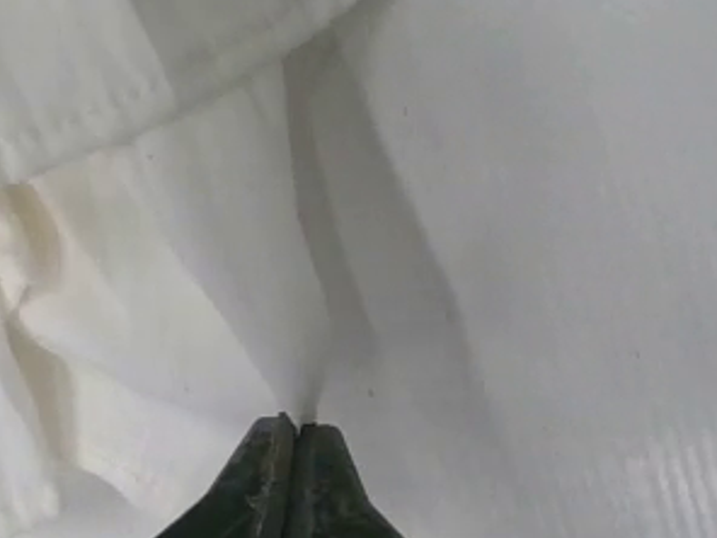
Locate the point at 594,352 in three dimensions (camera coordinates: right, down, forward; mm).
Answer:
(43, 15, 178)

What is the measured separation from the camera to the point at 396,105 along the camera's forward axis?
0.179 m

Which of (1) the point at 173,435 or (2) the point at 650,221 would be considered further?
(1) the point at 173,435

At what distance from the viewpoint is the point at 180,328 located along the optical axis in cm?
19.1

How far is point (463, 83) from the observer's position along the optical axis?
0.174 metres

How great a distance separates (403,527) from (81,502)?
83 millimetres

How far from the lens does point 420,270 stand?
0.607ft

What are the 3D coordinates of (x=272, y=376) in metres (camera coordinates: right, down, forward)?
(-0.018, 0.021, 0.191)

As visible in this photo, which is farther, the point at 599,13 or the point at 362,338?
the point at 362,338

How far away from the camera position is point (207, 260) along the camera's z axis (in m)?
0.185

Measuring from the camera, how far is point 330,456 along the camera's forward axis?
0.123m

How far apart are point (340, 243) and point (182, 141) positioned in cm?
3.6

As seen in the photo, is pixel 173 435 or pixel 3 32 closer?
pixel 3 32

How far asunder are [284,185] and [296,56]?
0.95 inches

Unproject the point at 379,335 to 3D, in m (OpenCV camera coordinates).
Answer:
(0.003, 0.013, 0.191)

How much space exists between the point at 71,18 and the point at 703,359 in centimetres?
12.6

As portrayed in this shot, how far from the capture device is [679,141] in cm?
16.5

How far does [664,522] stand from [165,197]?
11.3 cm

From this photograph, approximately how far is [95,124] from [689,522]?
0.132 metres

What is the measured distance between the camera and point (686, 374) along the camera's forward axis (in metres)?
0.173

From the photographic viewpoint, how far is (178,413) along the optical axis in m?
0.199
